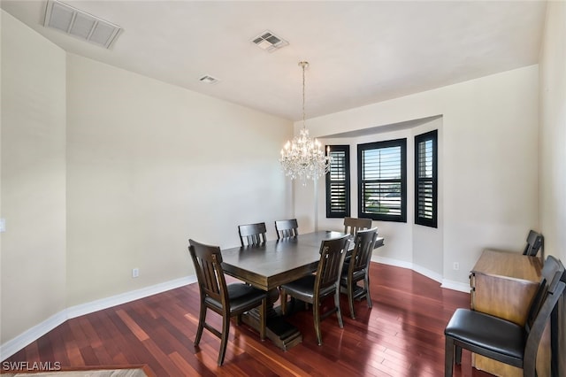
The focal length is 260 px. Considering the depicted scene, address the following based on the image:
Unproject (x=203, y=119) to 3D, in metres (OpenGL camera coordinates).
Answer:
(-1.31, 1.15, -4.26)

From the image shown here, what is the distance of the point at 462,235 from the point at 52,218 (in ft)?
17.0

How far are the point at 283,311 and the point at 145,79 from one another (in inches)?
140

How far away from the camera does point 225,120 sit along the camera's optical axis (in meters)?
4.57

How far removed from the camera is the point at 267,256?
2752 mm

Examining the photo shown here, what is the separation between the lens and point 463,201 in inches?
146

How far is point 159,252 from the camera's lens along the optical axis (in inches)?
146

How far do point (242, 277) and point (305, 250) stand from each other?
3.12 ft

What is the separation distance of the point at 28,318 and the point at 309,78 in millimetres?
4106

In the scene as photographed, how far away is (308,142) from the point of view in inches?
136

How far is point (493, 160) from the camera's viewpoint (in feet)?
11.4

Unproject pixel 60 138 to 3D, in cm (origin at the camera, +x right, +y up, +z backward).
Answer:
(-246, 55, -285)

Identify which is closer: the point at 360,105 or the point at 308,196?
the point at 360,105

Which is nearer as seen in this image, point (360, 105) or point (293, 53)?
point (293, 53)

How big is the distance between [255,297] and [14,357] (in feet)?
7.01

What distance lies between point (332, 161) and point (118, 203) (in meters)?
4.11

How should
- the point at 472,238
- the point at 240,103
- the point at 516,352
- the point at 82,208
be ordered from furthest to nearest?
the point at 240,103 > the point at 472,238 > the point at 82,208 > the point at 516,352

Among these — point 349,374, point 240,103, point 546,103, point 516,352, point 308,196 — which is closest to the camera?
point 516,352

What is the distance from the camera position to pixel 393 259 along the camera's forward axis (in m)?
5.05

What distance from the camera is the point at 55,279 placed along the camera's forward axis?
2.77 metres

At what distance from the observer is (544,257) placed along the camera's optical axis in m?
2.66

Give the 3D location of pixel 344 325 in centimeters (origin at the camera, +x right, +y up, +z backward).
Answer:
(66, -147, -278)

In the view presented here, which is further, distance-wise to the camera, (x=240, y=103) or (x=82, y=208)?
(x=240, y=103)
